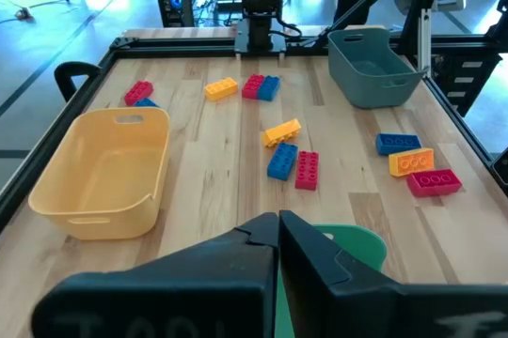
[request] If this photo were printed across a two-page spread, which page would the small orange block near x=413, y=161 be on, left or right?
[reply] right
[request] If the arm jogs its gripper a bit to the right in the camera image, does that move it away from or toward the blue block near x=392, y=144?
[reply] toward
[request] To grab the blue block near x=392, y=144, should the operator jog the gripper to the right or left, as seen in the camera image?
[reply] right
